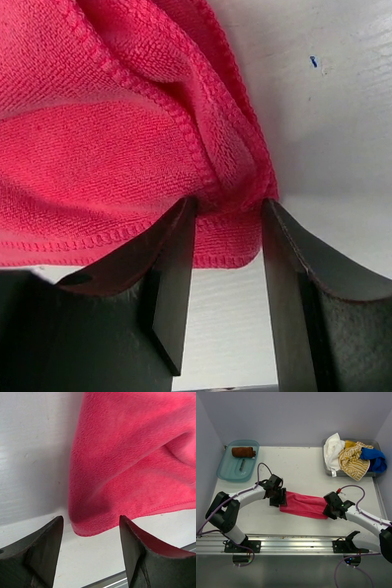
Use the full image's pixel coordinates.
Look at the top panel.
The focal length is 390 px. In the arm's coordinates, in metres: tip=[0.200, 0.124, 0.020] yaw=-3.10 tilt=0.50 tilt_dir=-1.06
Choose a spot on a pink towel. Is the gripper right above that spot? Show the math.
Pink towel: at (56, 116)
Going straight down, the gripper lands at: (228, 206)
Gap right in the image ≈ -0.067 m
Gap up in the image ≈ 0.033 m
Image right, in the arm's axes = (cos(yaw), sin(yaw)) = (cos(-3.10), sin(-3.10)) = (-0.999, -0.042)
Image up, in the arm's axes = (-sin(yaw), cos(yaw)) = (0.042, -0.999)
Move = gap right × image right + gap up × image up = -0.067 × (-0.999, -0.042) + 0.033 × (0.042, -0.999) = (0.068, -0.030) m
Target = tip + move = (0.200, 0.124) + (0.068, -0.030) = (0.268, 0.094) m
Distance to move = √(0.068² + (-0.030)²) = 0.074 m
Lined up (within 0.02 m)? 0.074 ≥ 0.02, so no
